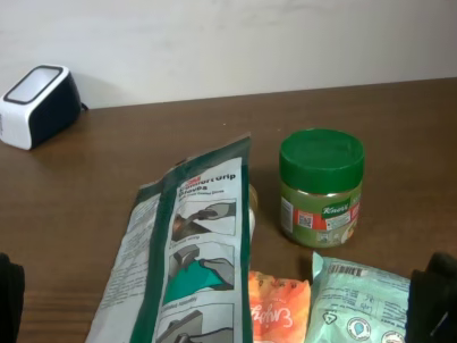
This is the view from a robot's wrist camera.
Q1. Q: lateral offset of the green packet seen at 360,294 from the end effector's fingertips.
Options: right by 0.103 m | left by 0.103 m
A1. right by 0.103 m

Q2. The orange packet seen at 279,295: lateral and vertical shift needed to align the TCP?
Options: right by 0.055 m, then down by 0.123 m | left by 0.055 m, then down by 0.123 m | right by 0.055 m, then up by 0.123 m | left by 0.055 m, then up by 0.123 m
A2. right by 0.055 m, then down by 0.123 m

Q3. Does the TCP fall short of the orange packet seen at 279,295 after 0.07 m along its heading?
Options: Yes | No
A3. Yes

Q4. how much further does the gripper need to advance to be level with the ribbed green plastic lid
Options: 0.187 m | 0.408 m | 0.086 m
A4. 0.187 m

Q5. Where does the ribbed green plastic lid sit, left or right, with respect to the gripper?
Options: left | right
A5. right

Q6. What is the remaining forward travel for the fingers to reach the green packet seen at 360,294?
Options: 0.174 m | 0.099 m
A6. 0.099 m

